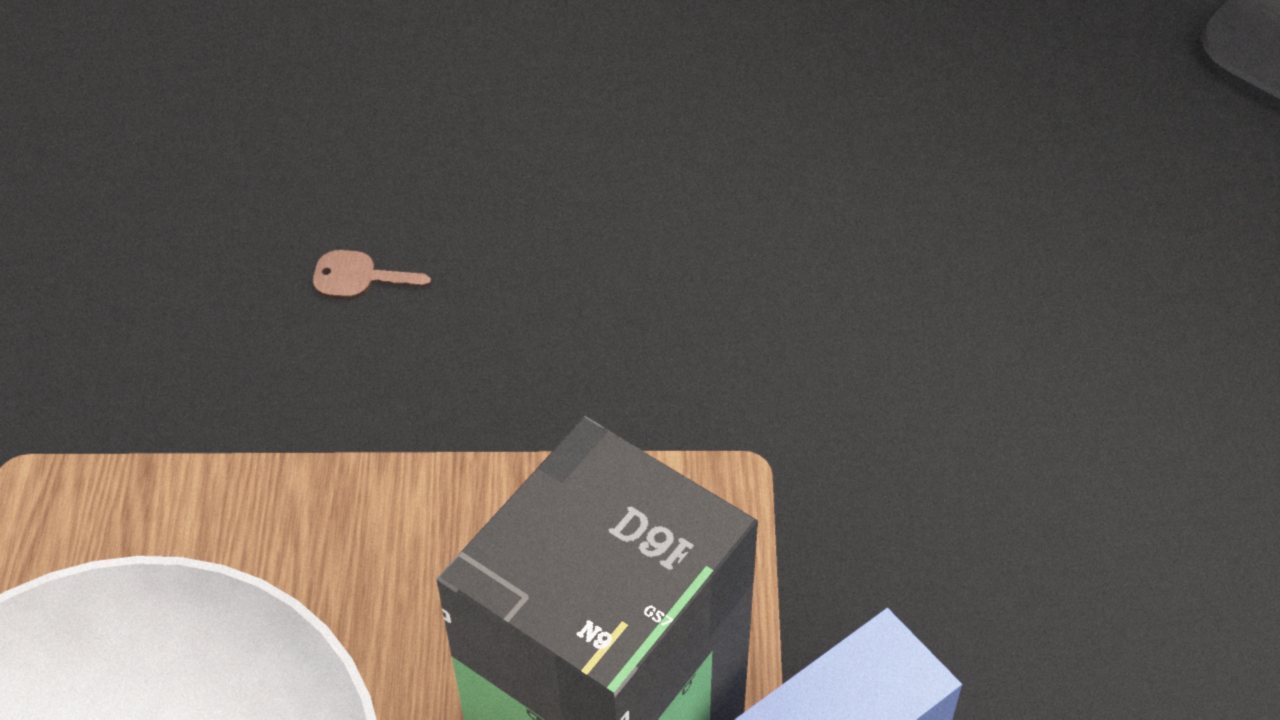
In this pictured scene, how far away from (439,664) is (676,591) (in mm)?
162

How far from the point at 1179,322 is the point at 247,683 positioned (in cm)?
39.4

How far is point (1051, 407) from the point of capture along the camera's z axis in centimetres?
73.8

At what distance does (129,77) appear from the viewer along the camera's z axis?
2.803 ft

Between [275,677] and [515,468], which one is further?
[515,468]

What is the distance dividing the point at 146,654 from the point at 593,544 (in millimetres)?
201

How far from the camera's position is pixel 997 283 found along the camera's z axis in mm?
776

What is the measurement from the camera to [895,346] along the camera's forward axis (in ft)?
2.485

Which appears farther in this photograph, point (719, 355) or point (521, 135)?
point (521, 135)

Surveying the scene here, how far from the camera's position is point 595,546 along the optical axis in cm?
55.0

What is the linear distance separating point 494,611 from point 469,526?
0.565 feet

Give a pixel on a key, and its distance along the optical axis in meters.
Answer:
(357, 275), 0.779 meters

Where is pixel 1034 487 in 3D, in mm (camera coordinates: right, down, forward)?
(151, 49, 716)

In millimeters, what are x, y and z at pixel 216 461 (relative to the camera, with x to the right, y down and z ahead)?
(-164, 39, 727)

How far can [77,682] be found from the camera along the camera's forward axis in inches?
25.91

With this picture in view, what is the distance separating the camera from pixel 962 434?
731mm

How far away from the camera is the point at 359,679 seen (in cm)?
62.6

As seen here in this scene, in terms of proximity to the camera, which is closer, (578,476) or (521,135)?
(578,476)
